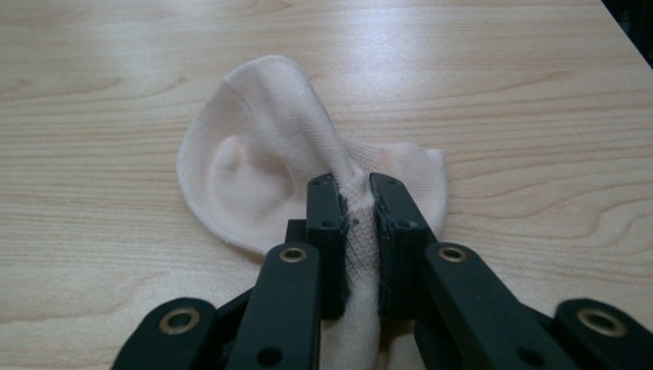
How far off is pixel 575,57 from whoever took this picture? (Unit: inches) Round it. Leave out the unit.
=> 6
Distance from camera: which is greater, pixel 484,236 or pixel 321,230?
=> pixel 484,236
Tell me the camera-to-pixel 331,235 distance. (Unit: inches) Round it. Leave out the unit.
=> 3
